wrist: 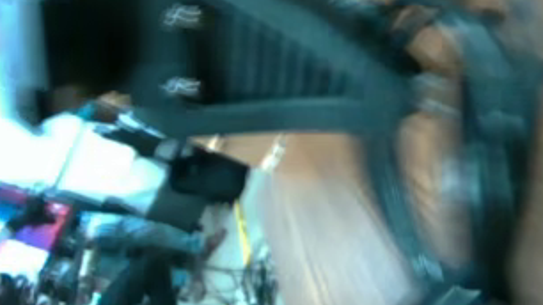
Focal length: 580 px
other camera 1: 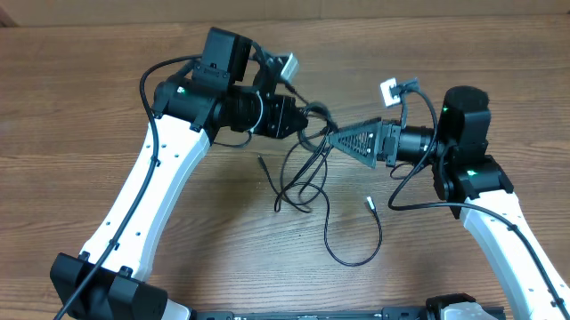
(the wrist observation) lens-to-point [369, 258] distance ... 63 cm
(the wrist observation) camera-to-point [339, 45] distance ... 13 cm
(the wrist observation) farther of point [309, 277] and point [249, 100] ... Point [309, 277]
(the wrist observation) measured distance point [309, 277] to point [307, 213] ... 10 cm
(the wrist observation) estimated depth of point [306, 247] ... 78 cm
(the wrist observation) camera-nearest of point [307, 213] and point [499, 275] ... Point [499, 275]
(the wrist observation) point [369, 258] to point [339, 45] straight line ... 52 cm
